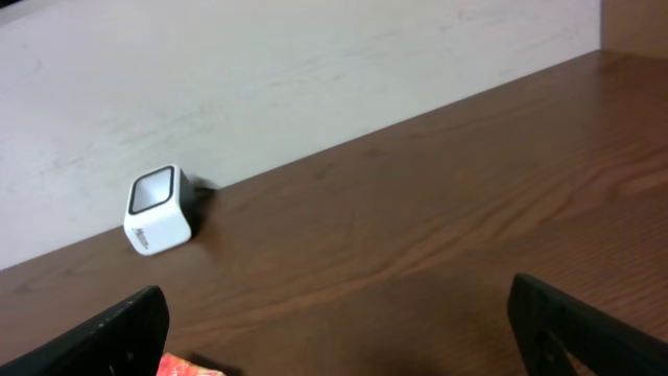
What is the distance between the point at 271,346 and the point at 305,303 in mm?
48

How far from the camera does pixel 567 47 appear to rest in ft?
1.87

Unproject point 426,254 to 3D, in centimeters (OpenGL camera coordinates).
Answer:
(9.1, -6.5, -32.4)

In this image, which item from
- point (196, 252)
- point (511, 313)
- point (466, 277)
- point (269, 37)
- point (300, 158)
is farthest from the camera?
point (300, 158)

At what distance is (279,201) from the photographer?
50.8 cm

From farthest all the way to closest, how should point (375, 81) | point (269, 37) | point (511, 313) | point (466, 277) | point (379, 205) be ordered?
point (375, 81) > point (269, 37) > point (379, 205) > point (466, 277) > point (511, 313)

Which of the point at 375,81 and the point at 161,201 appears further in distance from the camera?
the point at 375,81

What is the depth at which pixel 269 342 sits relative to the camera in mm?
299

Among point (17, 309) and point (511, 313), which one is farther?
point (17, 309)

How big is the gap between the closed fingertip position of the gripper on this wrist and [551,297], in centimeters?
5.5

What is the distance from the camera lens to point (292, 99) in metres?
0.57

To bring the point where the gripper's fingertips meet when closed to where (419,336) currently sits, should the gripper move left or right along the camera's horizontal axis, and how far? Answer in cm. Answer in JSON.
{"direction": "right", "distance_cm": 6.7}

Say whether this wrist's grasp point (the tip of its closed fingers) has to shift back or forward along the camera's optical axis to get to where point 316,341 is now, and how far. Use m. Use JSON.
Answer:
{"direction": "forward", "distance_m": 0.189}

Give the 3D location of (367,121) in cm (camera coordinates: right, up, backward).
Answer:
(6.5, 11.4, -59.7)

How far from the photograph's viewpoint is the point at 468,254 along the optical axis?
306 millimetres

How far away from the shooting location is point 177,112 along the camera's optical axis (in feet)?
1.83

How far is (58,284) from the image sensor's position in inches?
20.44

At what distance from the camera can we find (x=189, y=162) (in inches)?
23.58

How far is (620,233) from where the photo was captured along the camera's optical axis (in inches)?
10.68

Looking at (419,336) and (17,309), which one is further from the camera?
(17,309)

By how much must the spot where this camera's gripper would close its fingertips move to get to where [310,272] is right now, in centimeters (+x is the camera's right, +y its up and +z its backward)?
(-2.1, -5.5, -26.1)

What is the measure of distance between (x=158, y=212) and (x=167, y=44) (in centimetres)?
25.4

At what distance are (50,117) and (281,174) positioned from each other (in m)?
0.38

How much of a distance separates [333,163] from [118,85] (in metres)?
0.36

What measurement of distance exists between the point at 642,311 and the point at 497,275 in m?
0.09

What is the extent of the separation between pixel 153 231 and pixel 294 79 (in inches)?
12.39

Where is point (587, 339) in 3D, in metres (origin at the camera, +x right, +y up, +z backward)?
(0.052, -0.031, -0.067)
